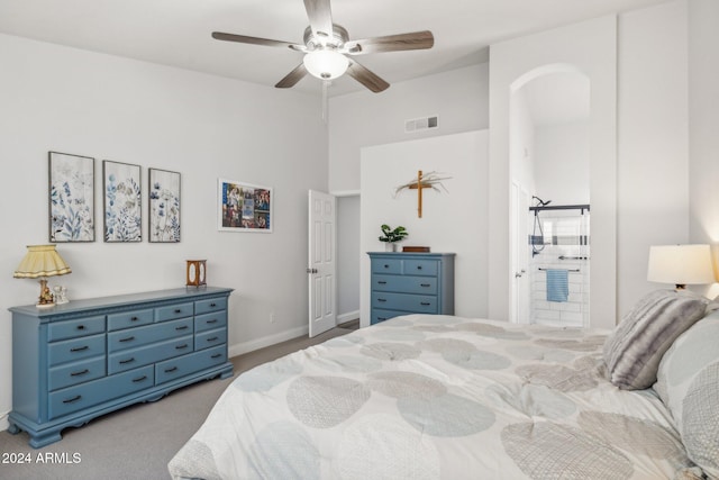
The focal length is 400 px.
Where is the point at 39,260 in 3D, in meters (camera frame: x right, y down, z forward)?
(-2.25, 0.14, 2.80)

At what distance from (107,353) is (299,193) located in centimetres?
299

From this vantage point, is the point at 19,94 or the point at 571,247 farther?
the point at 571,247

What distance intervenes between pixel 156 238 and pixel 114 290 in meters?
0.59

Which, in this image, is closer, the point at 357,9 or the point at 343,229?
the point at 357,9

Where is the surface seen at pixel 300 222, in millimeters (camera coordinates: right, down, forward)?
(-791, -241, 5348)

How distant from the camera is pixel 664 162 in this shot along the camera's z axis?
3.20 meters

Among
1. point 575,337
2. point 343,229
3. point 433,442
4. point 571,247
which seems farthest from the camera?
point 343,229

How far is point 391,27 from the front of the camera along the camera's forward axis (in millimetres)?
3420

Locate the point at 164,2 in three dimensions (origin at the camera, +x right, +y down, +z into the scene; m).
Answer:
(-1.40, -1.70, 2.86)

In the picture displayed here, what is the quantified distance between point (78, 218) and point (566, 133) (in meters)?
6.64

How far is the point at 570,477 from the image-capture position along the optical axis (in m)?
0.98

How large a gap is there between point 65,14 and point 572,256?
599 centimetres

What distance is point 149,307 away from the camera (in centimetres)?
321

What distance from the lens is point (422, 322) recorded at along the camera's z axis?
8.91 ft

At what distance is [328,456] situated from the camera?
123 cm

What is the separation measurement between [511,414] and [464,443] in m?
0.24

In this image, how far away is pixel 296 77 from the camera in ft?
9.93

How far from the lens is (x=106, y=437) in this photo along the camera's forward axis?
264 cm

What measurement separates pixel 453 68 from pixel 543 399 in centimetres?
422

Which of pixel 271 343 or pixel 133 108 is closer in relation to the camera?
pixel 133 108

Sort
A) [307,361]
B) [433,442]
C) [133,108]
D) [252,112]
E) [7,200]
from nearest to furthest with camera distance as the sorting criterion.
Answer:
[433,442]
[307,361]
[7,200]
[133,108]
[252,112]

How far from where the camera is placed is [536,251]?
5.73 meters
